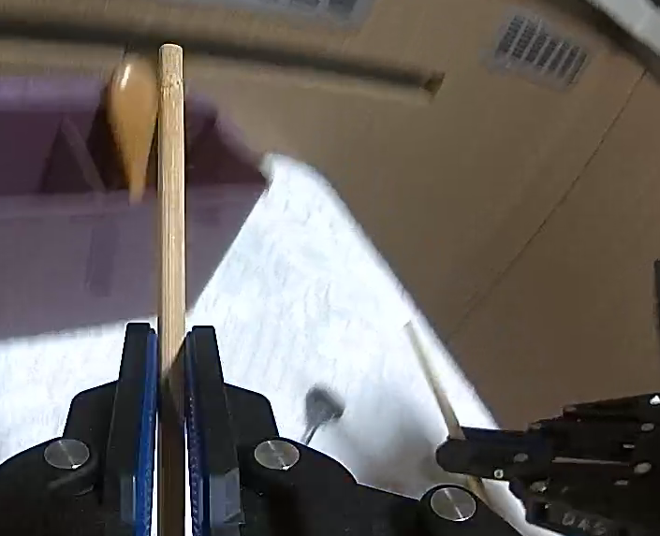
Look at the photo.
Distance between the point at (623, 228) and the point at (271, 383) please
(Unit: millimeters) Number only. 717
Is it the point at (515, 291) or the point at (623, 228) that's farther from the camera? point at (515, 291)
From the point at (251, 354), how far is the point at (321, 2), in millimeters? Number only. 262
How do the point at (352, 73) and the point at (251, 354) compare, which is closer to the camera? point at (251, 354)
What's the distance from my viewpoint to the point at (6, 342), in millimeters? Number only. 261
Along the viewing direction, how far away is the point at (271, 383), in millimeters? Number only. 343
